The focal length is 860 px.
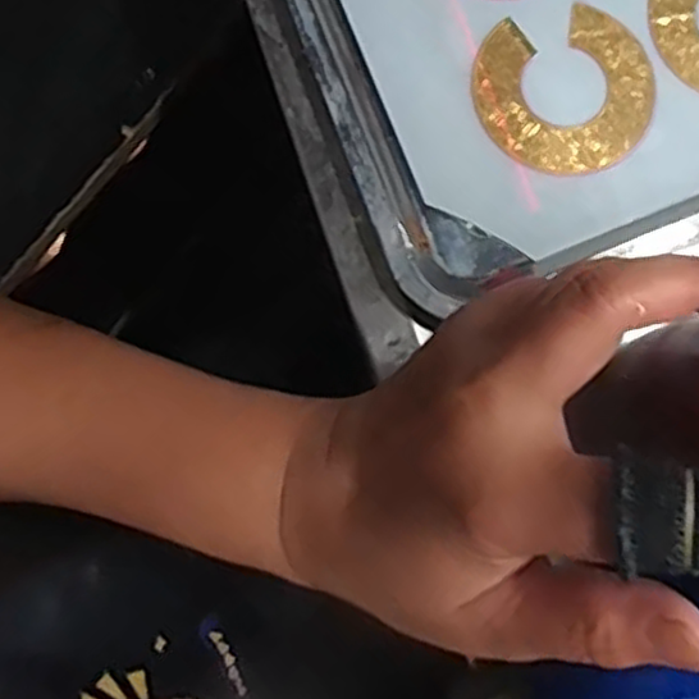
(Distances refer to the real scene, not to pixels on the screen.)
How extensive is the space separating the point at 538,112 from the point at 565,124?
0.014 meters

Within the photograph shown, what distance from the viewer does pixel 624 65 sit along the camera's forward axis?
0.374 meters

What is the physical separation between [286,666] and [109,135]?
0.338 meters

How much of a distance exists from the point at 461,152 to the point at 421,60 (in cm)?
4.7

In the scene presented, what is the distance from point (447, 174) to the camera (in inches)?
14.88

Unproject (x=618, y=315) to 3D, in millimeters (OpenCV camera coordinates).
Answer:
(67, -9, 207)

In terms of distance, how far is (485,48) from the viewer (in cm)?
37.8

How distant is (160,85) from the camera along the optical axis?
0.543m

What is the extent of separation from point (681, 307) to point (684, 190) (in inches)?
7.09

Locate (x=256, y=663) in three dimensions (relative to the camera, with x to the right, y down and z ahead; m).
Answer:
(-0.031, 0.114, 0.359)

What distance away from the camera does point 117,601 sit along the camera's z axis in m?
0.319

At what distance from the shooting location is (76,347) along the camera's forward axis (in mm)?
308

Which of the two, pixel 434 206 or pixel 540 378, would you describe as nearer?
pixel 540 378

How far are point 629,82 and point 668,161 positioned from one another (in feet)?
0.139

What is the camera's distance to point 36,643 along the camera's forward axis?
0.911 feet

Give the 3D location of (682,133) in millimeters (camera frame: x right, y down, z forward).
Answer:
(154, -100, 369)

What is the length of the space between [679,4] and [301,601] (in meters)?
0.321

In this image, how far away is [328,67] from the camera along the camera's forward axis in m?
0.367

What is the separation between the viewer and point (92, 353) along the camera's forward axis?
306 millimetres
